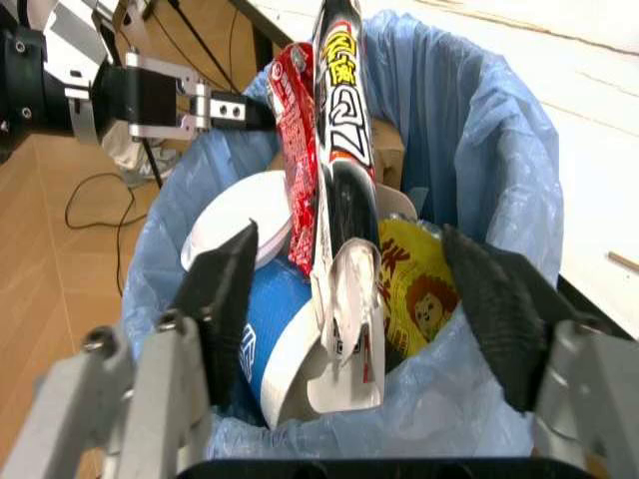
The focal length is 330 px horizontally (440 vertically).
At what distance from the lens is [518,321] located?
0.09m

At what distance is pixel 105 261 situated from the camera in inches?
53.38

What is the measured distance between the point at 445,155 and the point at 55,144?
2173 mm

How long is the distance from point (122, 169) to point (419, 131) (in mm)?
1570

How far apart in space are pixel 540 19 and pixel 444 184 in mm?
245

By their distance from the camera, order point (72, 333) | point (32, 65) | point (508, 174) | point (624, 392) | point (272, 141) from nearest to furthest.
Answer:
point (624, 392) → point (508, 174) → point (32, 65) → point (272, 141) → point (72, 333)

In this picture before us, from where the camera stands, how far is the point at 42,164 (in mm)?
1697

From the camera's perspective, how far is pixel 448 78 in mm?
229

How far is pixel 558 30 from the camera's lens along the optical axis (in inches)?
14.00

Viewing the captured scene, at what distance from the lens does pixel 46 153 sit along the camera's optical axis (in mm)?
1730

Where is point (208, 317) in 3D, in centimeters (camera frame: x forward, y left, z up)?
(8.4, 2.8, -1.5)

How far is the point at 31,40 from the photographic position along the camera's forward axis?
209mm

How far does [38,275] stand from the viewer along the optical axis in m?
1.37

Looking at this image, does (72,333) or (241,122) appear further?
(72,333)

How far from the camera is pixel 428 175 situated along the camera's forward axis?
26.9 cm

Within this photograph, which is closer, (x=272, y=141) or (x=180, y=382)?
(x=180, y=382)

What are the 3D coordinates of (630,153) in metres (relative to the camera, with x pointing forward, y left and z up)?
(0.270, -0.268, 0.056)

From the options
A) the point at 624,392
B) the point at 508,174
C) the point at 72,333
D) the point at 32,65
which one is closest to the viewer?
the point at 624,392

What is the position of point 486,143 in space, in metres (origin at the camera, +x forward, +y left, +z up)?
(0.197, -0.106, 0.045)

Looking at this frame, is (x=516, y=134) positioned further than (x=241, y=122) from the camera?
No

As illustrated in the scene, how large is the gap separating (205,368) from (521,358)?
0.08 meters

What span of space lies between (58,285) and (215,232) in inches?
59.11

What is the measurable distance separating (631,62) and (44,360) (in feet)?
5.41
